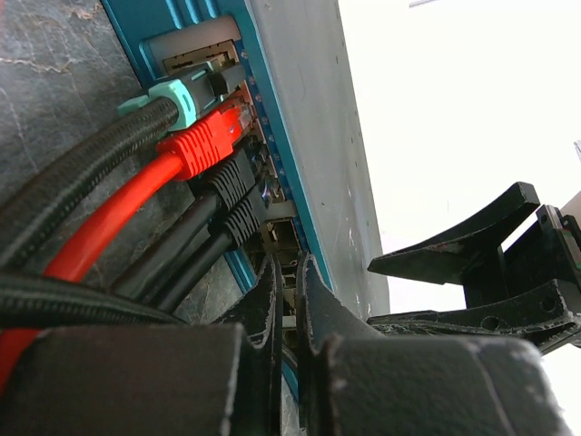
Query: Which one is more distant from the lens: the surface at (161, 178) or the surface at (372, 172)?
Result: the surface at (372, 172)
Query: Which is the more faraway one, the surface at (195, 113) or the surface at (527, 267)?
Result: the surface at (527, 267)
Query: Does the surface at (192, 107) lie farther from the camera than the surface at (506, 154)? Reply YES or NO.
Result: NO
Query: What's the distance to the surface at (128, 308) from the camera position?
Result: around 69 mm
Query: Q: distance between the surface at (195, 113) and the surface at (161, 178)?
Result: around 20 mm
